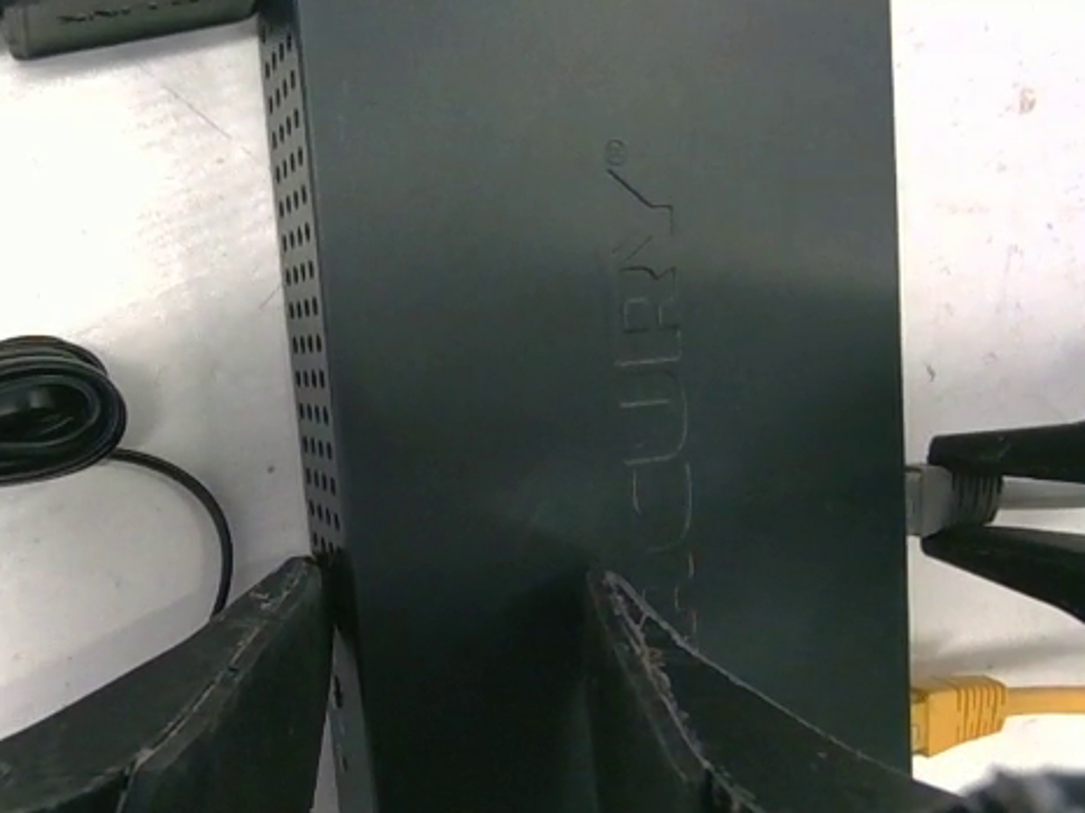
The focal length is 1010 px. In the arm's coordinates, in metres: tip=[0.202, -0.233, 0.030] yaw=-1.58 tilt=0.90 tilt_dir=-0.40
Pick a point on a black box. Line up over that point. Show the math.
Black box: pixel (585, 180)
Where the gripper would land: (460, 586)
Offset right in the picture ≈ 0.015 m
Offset up in the picture ≈ 0.059 m
Picture right, in the arm's axes = (cos(yaw), sin(yaw)) = (cos(-1.58), sin(-1.58)) = (-0.009, -1.000)
Picture up, in the arm's axes = (-sin(yaw), cos(yaw)) = (1.000, -0.009)
Move = offset right · picture right + offset up · picture up = 0.015 · (-0.009, -1.000) + 0.059 · (1.000, -0.009) = (0.059, -0.016) m
Target = tip + move = (0.202, -0.233) + (0.059, -0.016) = (0.261, -0.249) m
Length of the move = √(0.059² + (-0.016)²) = 0.061 m
Lined up already (within 0.02 m)? 0.061 ≥ 0.02, so no
